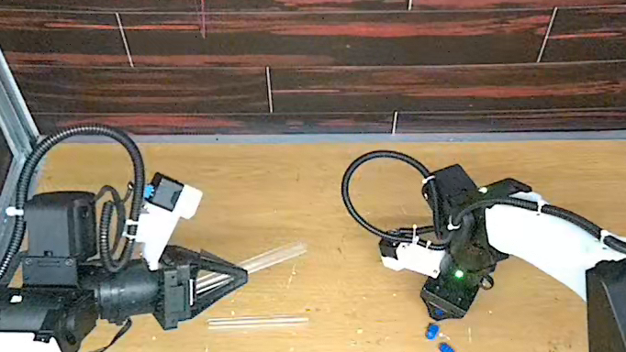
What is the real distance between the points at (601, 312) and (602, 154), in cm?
70.5
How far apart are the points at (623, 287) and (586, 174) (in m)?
0.670
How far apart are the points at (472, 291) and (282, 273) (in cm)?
29.9
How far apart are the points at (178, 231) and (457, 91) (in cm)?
62.9
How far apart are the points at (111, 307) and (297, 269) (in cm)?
43.4
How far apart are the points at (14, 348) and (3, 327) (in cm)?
2.6
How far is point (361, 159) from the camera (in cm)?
88.9
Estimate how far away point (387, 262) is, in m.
0.940
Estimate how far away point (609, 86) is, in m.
1.164
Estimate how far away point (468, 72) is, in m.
1.124
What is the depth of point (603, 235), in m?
0.606
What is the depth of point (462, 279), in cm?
86.6
